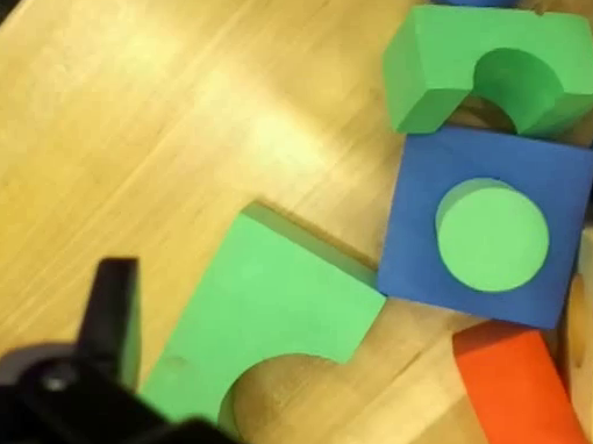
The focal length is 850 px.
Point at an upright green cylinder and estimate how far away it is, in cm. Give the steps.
Position in the image: (493, 234)
Edge pixels: (436, 236), (549, 236)
Span in pixels = 549 - 436 = 113 px
True span ≈ 3.9 cm
Distance = focal length · true span / span in pixels = 850 · 3.9 / 113 = 29.3 cm
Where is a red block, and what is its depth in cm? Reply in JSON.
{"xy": [528, 413], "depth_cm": 36.1}
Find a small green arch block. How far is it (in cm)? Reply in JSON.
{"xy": [487, 29], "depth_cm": 33.3}
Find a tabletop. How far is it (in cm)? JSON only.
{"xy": [173, 119], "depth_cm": 41.7}
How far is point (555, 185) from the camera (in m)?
0.34
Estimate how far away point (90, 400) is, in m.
0.11
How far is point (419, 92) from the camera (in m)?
0.32
